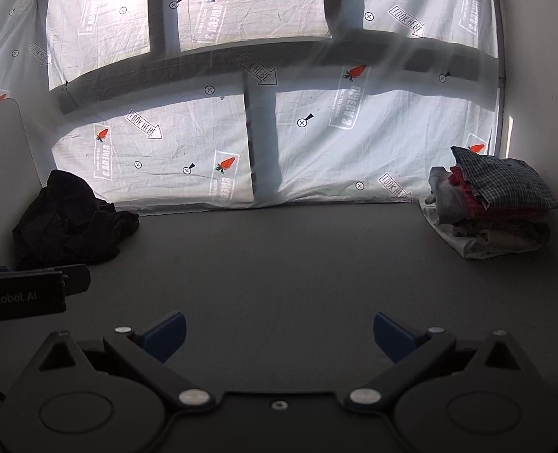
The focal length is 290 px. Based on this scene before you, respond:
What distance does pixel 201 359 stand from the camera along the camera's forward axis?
1.391ft

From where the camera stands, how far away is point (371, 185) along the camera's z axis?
3.082 feet

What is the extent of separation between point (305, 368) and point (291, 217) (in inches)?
20.54

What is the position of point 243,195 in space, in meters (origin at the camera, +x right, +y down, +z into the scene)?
(-0.116, -0.102, 0.957)

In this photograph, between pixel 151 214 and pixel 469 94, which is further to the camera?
pixel 151 214

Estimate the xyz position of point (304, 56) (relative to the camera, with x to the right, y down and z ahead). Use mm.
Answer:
(72, -489, 734)

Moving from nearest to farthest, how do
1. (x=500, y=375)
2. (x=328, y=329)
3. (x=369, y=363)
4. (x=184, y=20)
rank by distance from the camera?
(x=500, y=375) < (x=369, y=363) < (x=328, y=329) < (x=184, y=20)

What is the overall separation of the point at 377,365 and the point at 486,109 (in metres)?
0.882

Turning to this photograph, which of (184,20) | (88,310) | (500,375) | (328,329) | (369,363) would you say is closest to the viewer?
(500,375)

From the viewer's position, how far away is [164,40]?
72.1 cm

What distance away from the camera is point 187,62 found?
751 mm

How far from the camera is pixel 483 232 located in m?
0.592

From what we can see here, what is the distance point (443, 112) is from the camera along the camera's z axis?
78.2 centimetres

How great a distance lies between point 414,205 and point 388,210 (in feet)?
0.362

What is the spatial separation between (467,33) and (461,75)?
0.527 ft

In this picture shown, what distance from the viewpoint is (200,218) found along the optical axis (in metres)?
0.917

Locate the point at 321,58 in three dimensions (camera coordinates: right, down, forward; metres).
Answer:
(0.119, -0.483, 0.734)

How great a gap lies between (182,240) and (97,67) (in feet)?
2.241

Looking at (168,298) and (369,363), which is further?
(168,298)

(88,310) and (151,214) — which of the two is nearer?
(88,310)

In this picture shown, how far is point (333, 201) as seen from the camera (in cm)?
93.8

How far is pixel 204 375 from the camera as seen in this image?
39.7 centimetres

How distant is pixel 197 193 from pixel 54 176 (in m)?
0.562
